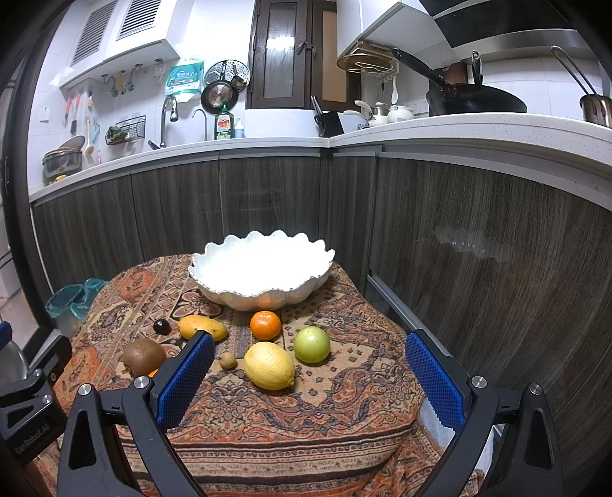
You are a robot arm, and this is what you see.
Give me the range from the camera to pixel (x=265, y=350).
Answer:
about 0.24m
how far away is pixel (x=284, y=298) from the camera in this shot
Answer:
about 0.35m
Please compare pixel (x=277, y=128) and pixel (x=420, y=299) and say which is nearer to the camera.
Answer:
pixel (x=420, y=299)
